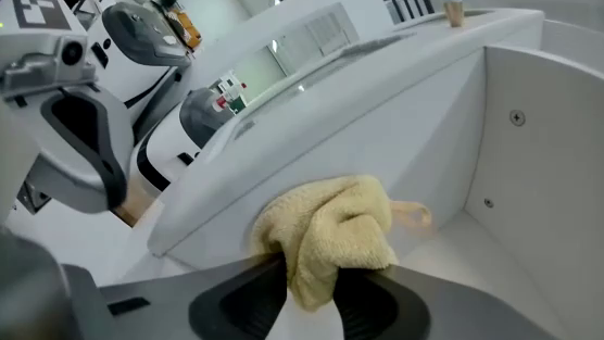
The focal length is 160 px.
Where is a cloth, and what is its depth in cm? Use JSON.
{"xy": [330, 226], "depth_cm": 7.5}
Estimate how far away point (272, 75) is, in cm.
466.1
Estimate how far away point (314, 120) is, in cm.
7.7
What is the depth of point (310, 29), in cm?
195.1
